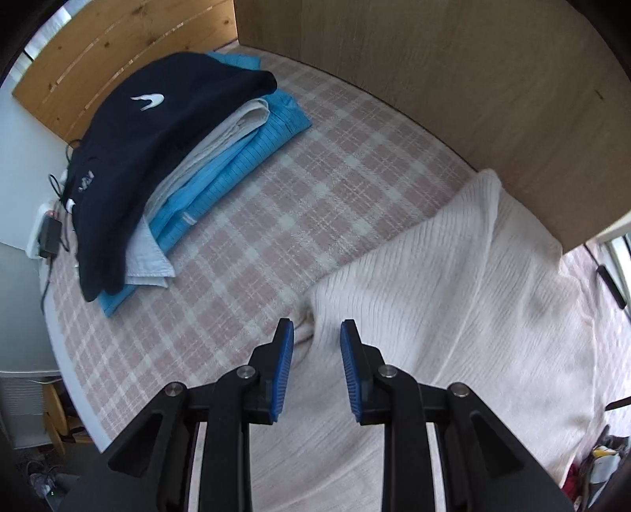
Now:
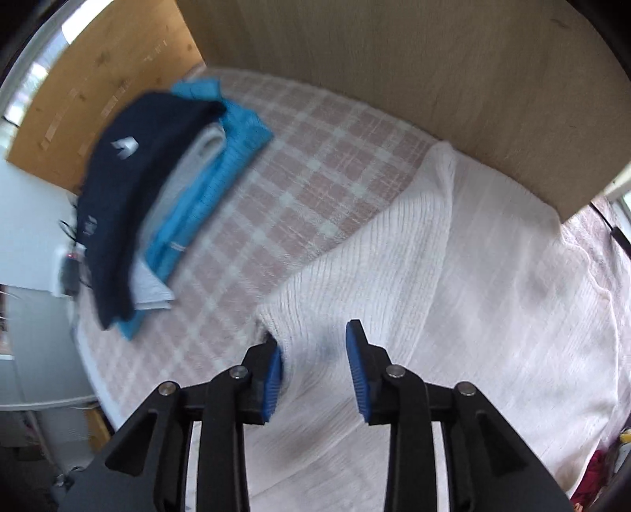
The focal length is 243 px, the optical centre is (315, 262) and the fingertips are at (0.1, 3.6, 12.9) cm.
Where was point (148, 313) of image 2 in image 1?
[138, 289]
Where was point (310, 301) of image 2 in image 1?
[352, 297]
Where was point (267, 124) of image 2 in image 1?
[305, 112]
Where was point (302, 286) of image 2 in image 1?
[347, 281]
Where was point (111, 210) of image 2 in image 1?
[122, 165]
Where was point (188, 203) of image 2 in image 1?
[211, 174]
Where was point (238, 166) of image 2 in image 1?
[273, 146]
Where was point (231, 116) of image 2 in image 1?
[272, 95]
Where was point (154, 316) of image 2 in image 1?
[144, 293]
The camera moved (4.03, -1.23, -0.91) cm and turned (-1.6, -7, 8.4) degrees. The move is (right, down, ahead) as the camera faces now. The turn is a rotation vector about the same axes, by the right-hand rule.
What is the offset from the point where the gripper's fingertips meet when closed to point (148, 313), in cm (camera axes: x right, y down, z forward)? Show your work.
Same point in image 1: (138, 289)
Lens distortion: too large to triangulate
Depth by eye ≈ 21.3 cm
Right of the camera ≈ -18.1 cm
Down from the camera ≈ 5.6 cm
From the fingertips = (right, down, depth) − fingertips = (-18.1, 5.6, 21.3) − (0.1, 3.6, 12.9) = (-18.2, 2.0, 8.4) cm
Would the fingertips close on that exact spot? no
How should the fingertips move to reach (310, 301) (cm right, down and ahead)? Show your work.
Same point in image 1: (352, 297)
Lens distortion: small
With the camera's turn undone = (352, 297) rotated by (1.6, 7, -8.4) degrees = (387, 283)
Shift in x = 387 − 310 = 77 px
Pixels from centre = 387 − 315 = 72 px
Depth = (focal length × move right − pixels from centre × move ahead) ÷ shift = (243 × 4.03 − 72 × (-0.91)) ÷ 77 = (979.29 − (-65.52)) ÷ 77 = 1044.81 ÷ 77 = 13.6 cm
Right of the camera = (x − centre x) × depth ÷ focal length = (310 − 315) × 13.6 ÷ 243 = -0.3 cm
Down from the camera = (y − centre y) × depth ÷ focal length = (301 − 262) × 13.6 ÷ 243 = 2.2 cm
From the fingertips = (right, down, depth) − fingertips = (-0.3, 2.2, 13.6) − (0.1, 3.6, 12.9) = (-0.4, -1.4, 0.7) cm
Would the fingertips close on that exact spot? maybe
